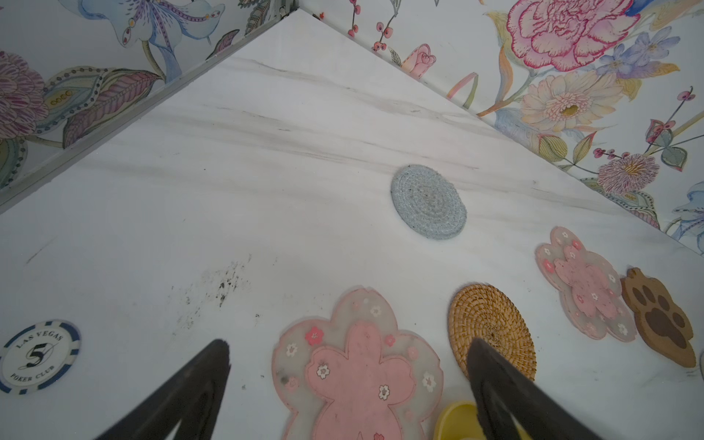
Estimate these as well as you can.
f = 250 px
Q: Up or down in my own frame, to aim at the pink flower coaster at (358, 374)?
A: down
Q: Need to know: does aligning with the grey woven coaster at (429, 205) require a leftward move of the jaws? True or false?
A: False
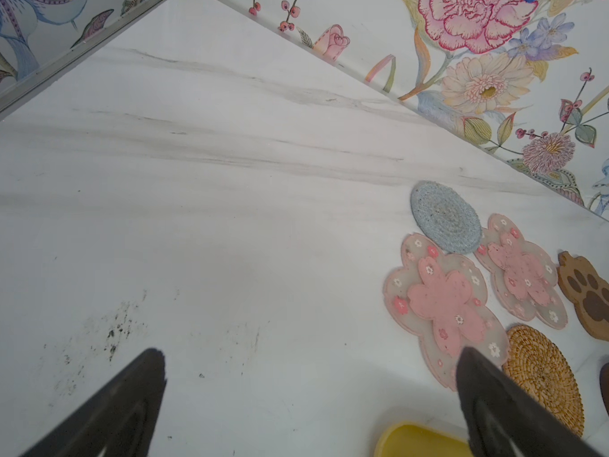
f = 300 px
Q: Need to know: does aligning with the grey coaster at (445, 216) require a leftward move of the jaws? True or false?
A: False
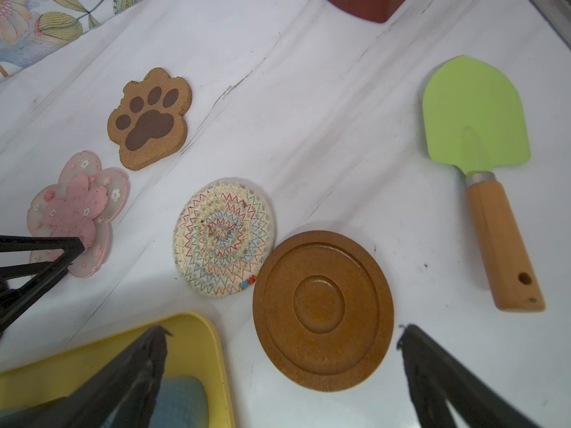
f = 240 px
Q: Need to know: does aligning with the yellow tray at (48, 379) require a leftward move of the jaws? True or false?
A: True
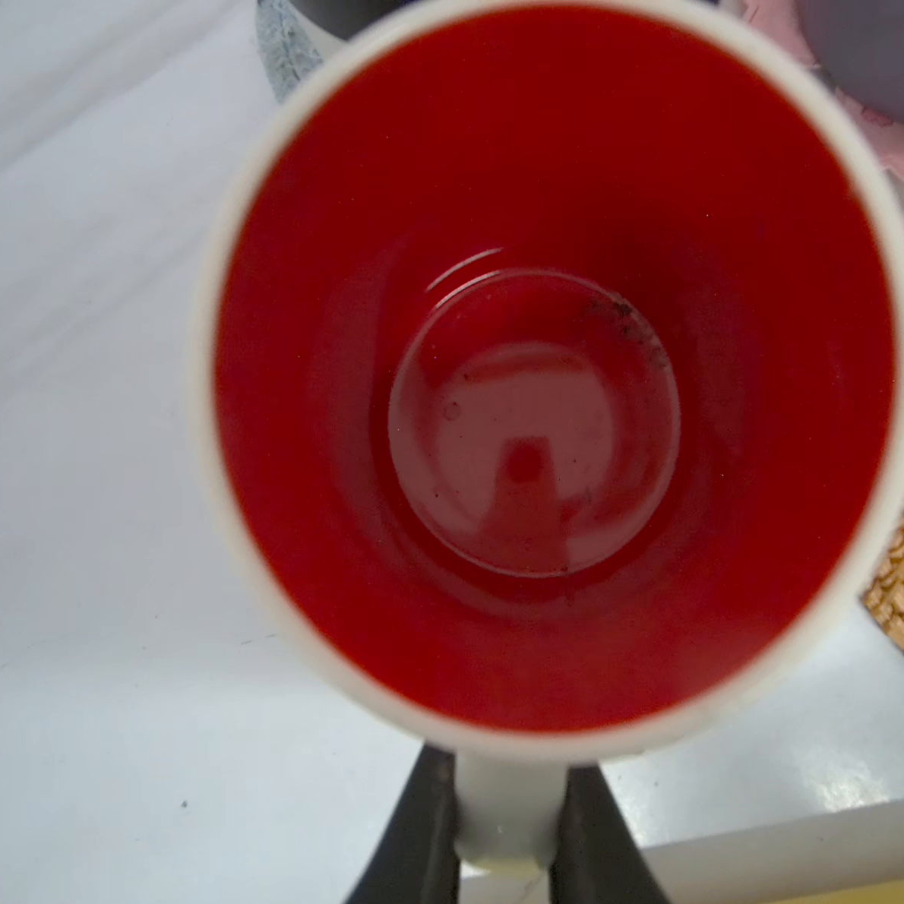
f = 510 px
Q: Need to know: does aligning with the red-lined mug at (582, 501) require a leftward move of the jaws? True or false?
A: False
